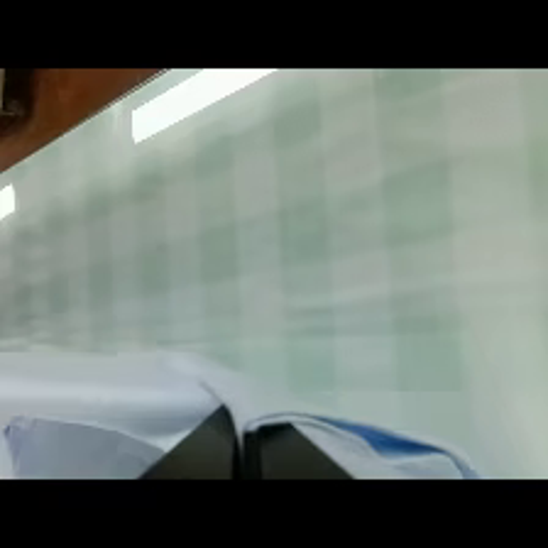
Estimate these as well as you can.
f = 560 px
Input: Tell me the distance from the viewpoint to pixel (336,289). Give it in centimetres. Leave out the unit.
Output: 36.2
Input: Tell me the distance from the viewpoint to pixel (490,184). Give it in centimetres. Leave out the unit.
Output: 30.0
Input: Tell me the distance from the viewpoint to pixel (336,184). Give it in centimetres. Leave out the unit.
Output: 36.4
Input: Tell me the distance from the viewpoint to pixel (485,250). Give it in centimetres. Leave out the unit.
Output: 29.9
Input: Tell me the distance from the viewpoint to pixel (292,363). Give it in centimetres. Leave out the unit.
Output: 38.5
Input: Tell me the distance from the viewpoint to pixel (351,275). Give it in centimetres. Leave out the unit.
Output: 35.4
